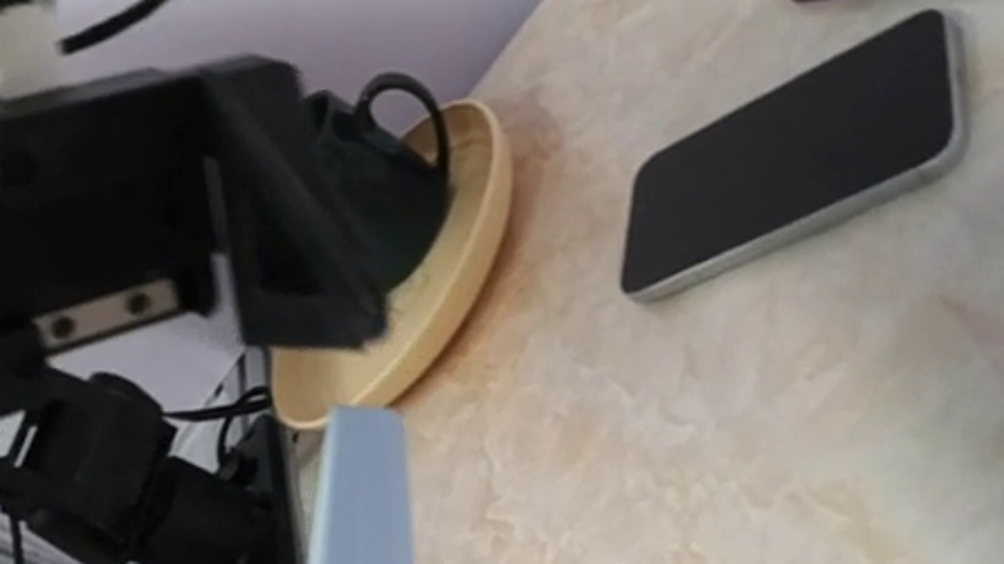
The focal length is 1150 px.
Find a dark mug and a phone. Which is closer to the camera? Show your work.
Dark mug: at (394, 192), depth ≈ 60.1 cm
Phone: at (868, 124), depth ≈ 35.4 cm
Compare the depths: 35.4 < 60.1
Closer: phone
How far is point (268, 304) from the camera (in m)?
0.260
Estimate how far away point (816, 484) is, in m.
0.321
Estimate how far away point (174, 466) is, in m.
0.602
